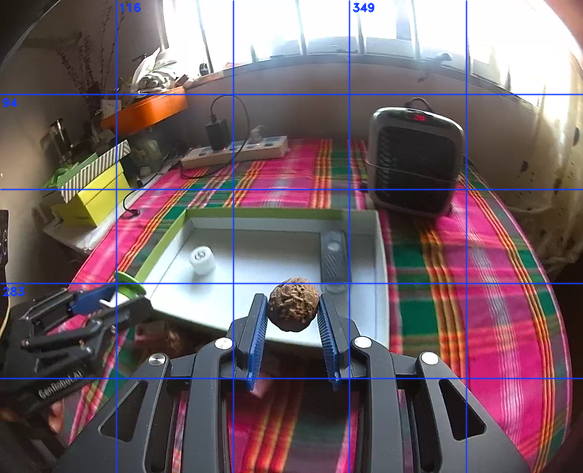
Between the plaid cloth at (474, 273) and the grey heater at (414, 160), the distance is 14.5 centimetres.
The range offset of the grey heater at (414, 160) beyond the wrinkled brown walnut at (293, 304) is 10.2 centimetres.
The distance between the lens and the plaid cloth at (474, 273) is 18.6 centimetres.
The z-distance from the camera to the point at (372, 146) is 23.5 centimetres.
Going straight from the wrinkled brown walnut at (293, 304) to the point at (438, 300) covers 15.8 centimetres.
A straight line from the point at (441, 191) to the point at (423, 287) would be 11.5 centimetres long.
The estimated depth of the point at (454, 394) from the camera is 4.5 centimetres.
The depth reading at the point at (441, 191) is 21.3 centimetres.
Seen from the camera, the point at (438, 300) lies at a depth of 17.6 centimetres.
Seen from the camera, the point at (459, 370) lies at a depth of 12.4 centimetres.
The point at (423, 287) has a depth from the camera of 18.9 centimetres.
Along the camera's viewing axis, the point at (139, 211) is 36.4 centimetres out.
